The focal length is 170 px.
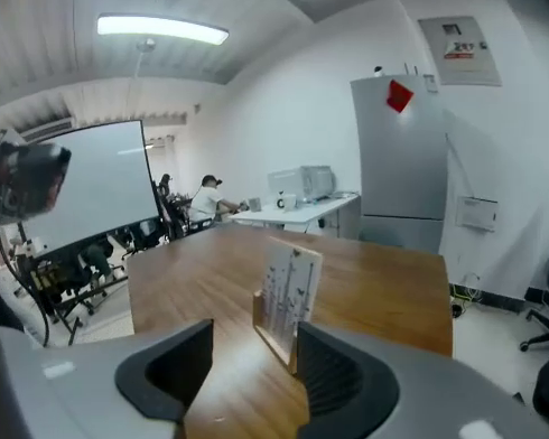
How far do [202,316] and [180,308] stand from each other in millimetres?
65

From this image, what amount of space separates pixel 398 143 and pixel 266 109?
1.740 meters

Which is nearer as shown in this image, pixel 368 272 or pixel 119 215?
pixel 368 272

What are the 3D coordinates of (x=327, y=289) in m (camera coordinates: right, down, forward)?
(0.109, 0.137, 0.313)

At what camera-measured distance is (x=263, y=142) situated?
86.71 inches

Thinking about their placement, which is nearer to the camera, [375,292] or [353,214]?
[375,292]

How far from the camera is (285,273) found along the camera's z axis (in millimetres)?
205

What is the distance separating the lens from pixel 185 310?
28.0 centimetres

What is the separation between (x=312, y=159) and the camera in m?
1.820

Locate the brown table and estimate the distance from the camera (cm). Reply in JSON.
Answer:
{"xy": [398, 285], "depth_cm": 29.1}

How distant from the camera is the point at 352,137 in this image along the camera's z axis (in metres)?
1.479

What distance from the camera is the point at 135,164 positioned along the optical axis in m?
1.100

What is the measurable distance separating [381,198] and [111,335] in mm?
2488

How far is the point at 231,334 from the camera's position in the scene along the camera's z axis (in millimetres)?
223

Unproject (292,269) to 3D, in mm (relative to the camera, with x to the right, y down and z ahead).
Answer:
(23, 59, 195)

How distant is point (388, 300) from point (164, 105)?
13.691 ft

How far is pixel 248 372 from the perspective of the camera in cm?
16.0
